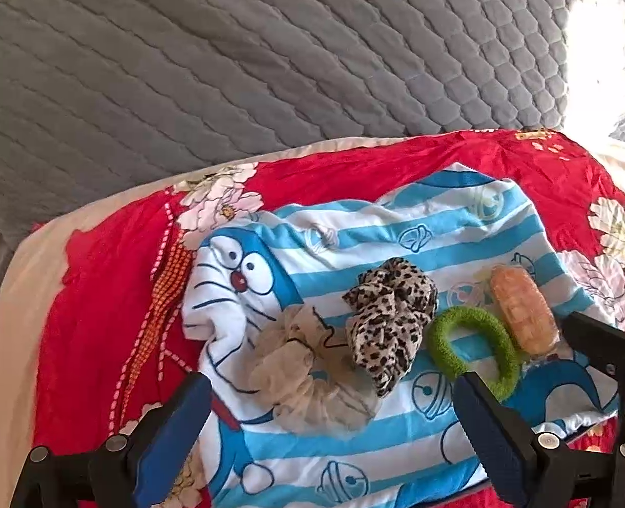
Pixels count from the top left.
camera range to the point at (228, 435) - 18.3 centimetres
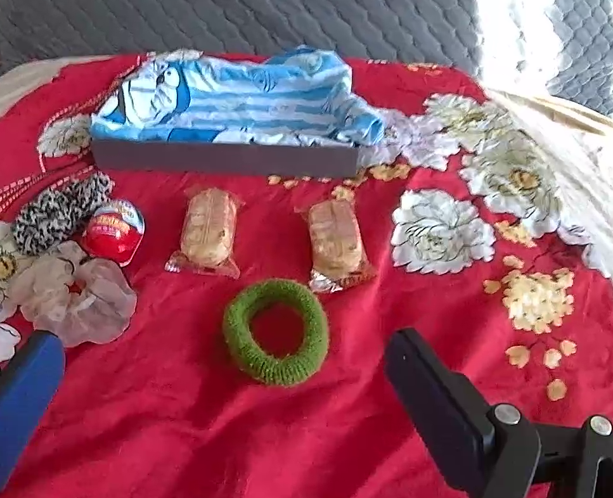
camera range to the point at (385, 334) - 25.4 centimetres
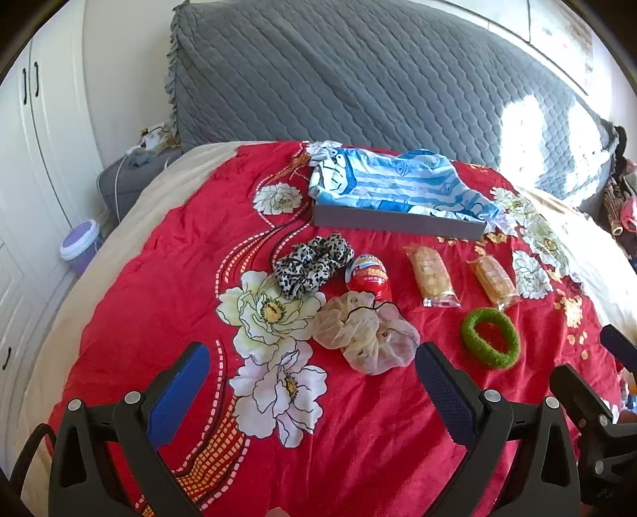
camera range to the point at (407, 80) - 52.6 centimetres
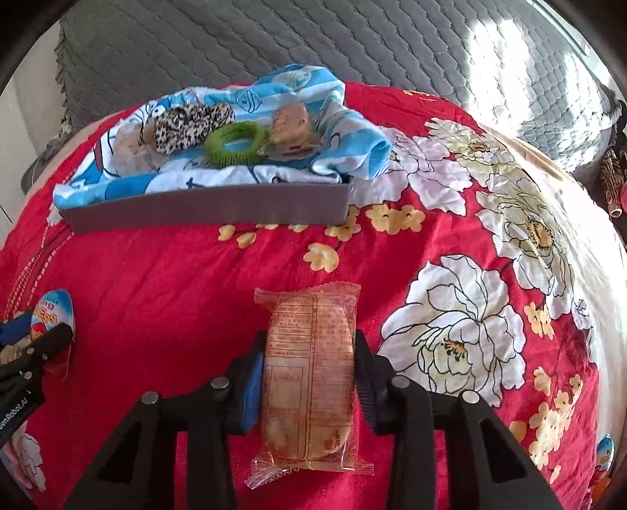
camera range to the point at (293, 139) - 18.4 centimetres
